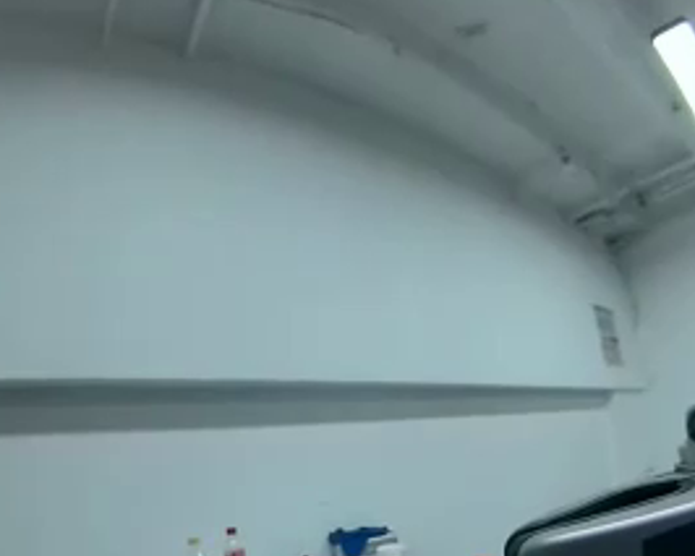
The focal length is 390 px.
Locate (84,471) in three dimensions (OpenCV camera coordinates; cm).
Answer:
(-94.4, 59.3, 118.7)

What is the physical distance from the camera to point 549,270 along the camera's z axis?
9.098 feet

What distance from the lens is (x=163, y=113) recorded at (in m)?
1.802

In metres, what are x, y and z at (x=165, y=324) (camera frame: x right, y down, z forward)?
(-0.652, 0.142, 1.415)

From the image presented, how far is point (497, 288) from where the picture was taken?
7.785 ft

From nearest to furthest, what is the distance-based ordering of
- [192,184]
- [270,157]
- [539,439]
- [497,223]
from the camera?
[192,184]
[270,157]
[539,439]
[497,223]

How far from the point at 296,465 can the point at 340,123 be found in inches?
71.02

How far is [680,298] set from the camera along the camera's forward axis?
9.573ft

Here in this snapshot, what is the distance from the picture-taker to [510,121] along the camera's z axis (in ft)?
7.713

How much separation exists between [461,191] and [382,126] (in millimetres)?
636

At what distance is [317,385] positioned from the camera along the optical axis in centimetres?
160.7

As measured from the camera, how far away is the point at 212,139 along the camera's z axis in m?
1.858

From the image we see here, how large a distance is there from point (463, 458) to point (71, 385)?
181.1cm

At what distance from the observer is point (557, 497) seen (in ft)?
6.772

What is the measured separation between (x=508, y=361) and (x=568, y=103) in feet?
6.090

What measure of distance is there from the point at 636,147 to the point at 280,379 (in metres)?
3.171

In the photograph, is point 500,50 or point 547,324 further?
point 547,324

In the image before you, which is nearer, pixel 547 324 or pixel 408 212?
pixel 408 212

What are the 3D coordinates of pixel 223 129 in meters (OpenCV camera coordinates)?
(-0.577, -0.700, 1.913)

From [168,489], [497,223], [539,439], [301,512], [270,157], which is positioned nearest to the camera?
[168,489]

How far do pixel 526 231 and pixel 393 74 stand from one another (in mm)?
1423

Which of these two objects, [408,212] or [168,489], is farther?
[408,212]

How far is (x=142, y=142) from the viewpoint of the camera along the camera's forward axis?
1697 mm
